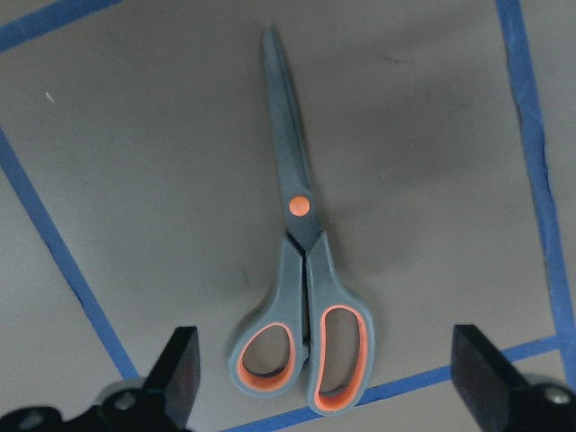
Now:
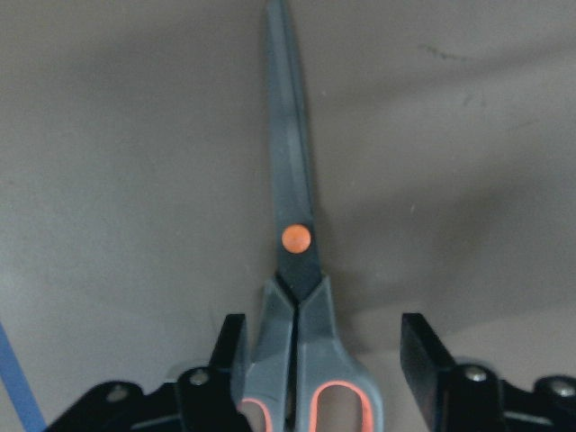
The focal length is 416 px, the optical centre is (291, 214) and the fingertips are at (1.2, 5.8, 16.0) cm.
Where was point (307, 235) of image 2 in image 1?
[307, 203]
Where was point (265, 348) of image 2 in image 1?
[284, 286]
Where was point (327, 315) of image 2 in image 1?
[326, 259]
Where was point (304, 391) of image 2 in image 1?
[314, 315]
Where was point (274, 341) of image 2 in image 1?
[289, 280]
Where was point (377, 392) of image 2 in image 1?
[367, 311]
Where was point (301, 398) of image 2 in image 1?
[312, 319]
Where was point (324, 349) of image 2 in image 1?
[326, 283]
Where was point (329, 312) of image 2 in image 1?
[328, 257]
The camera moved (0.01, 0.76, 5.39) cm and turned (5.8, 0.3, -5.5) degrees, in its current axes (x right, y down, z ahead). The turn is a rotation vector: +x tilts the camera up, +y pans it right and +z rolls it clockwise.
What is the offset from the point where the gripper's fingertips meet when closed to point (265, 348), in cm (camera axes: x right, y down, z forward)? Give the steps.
In image 1: (284, 286)
Lens distortion: small
With the camera's turn undone = (284, 286) rotated by (-5.8, -0.3, 5.5) degrees = (273, 329)
Parallax in y = 329 − 348 = -19 px
Pixels from centre = 329 − 214 = 115 px
Depth = (focal length × move down − pixels from centre × move ahead) ÷ parallax = (416 × 0.76 − 115 × 5.39) ÷ (-19) = (316.16 − 619.85) ÷ (-19) = -303.69 ÷ (-19) = 16.0 cm
Right of the camera = (x − centre x) × depth ÷ focal length = (265 − 291) × 16.0 ÷ 416 = -1.0 cm
Down from the camera = (y − centre y) × depth ÷ focal length = (348 − 214) × 16.0 ÷ 416 = 5.2 cm
Offset = (right, down, depth) − fingertips = (-1.0, 5.2, 16.0) − (1.2, 5.8, 16.0) = (-2.2, -0.6, 0.0) cm
If I closed now, would that point be between the fingertips? maybe
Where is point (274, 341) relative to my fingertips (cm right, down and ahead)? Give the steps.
In image 1: (289, 280)
Lens distortion: small
With the camera's turn undone = (289, 280) rotated by (-5.8, -0.3, 5.5) degrees = (278, 323)
Parallax in y = 323 − 341 = -18 px
Pixels from centre = 323 − 214 = 109 px
Depth = (focal length × move down − pixels from centre × move ahead) ÷ parallax = (416 × 0.76 − 109 × 5.39) ÷ (-18) = (316.16 − 587.51) ÷ (-18) = -271.35 ÷ (-18) = 15.1 cm
Right of the camera = (x − centre x) × depth ÷ focal length = (274 − 291) × 15.1 ÷ 416 = -0.6 cm
Down from the camera = (y − centre y) × depth ÷ focal length = (341 − 214) × 15.1 ÷ 416 = 4.6 cm
Offset = (right, down, depth) − fingertips = (-0.6, 4.6, 15.1) − (1.2, 5.8, 16.0) = (-1.8, -1.2, -0.9) cm
If I closed now, would that point be between the fingertips? maybe
